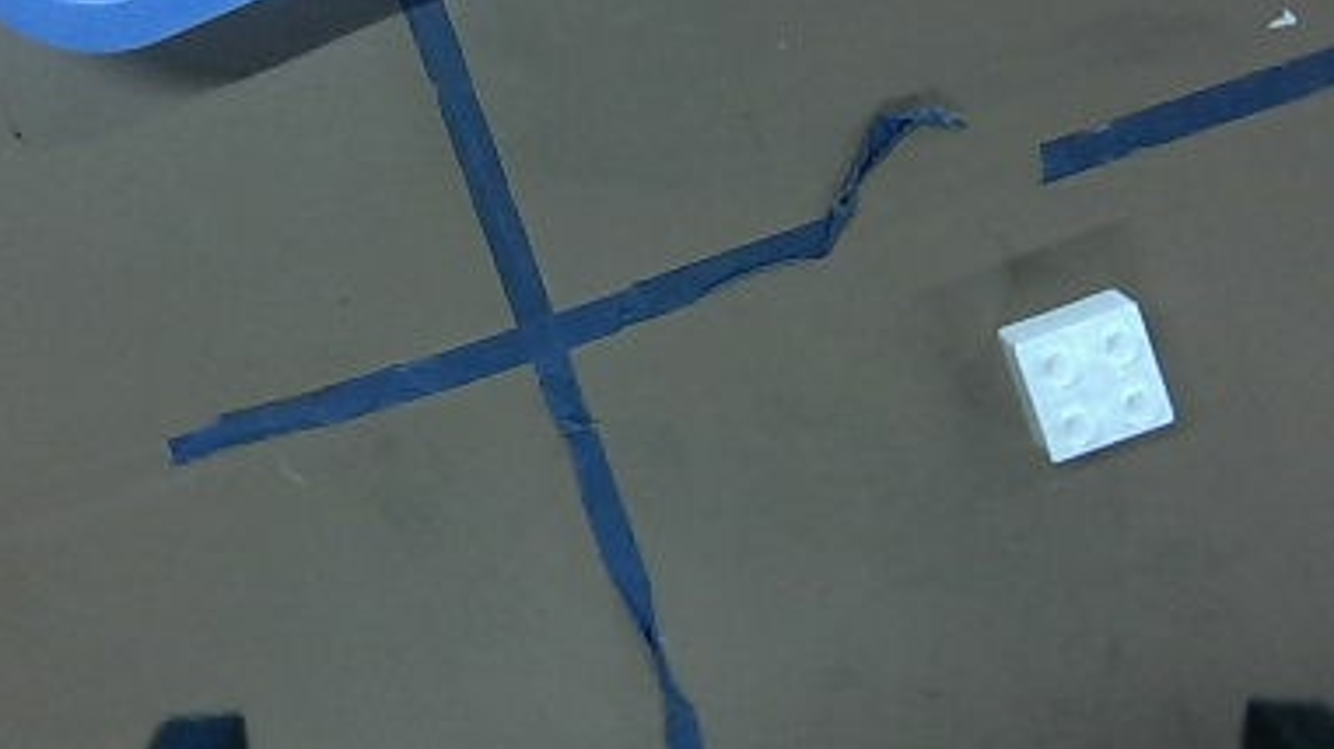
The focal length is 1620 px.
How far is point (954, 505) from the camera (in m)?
0.411
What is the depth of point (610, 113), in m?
0.402
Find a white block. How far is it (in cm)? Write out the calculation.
Location: (1080, 362)
Edges: (1064, 308), (1111, 444)
Span in pixels = √((1111 - 1064)² + (444 - 308)²) = 144 px
Actual span ≈ 3.6 cm
Depth = focal length · actual span / span in pixels = 1620 · 3.6 / 144 = 40.5 cm
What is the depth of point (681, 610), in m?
0.413
